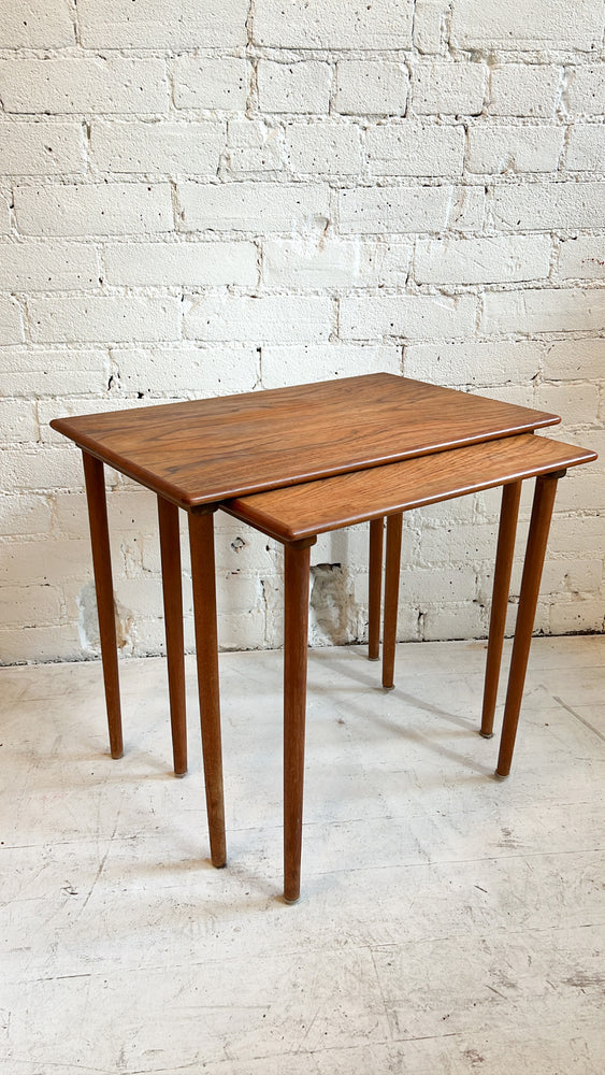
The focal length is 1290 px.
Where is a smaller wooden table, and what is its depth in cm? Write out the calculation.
Pixel: (390, 502)
Opposite edges: (284, 892), (506, 438)
Span in the image = sqrt((506 - 284)^2 + (892 - 438)^2) = 505 px
True span: about 52.6 cm
Distance = focal length * true span / span in the image = 1290 * 52.6 / 505 = 134.4 cm
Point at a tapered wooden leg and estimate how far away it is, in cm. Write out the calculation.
Pixel: (209, 676)
Opposite edges: (199, 515), (218, 863)
Span in the image = sqrt((218 - 199)^2 + (863 - 515)^2) = 349 px
True span: about 37.0 cm
Distance = focal length * true span / span in the image = 1290 * 37.0 / 349 = 136.8 cm
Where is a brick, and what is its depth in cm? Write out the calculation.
Pixel: (95, 209)
Opposite edges: (15, 211), (171, 208)
Span in the image = sqrt((171 - 15)^2 + (211 - 208)^2) = 156 px
True span: about 20.3 cm
Distance = focal length * true span / span in the image = 1290 * 20.3 / 156 = 167.9 cm
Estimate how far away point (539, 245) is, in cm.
181.2
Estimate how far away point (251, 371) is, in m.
1.80
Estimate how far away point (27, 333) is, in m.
1.73
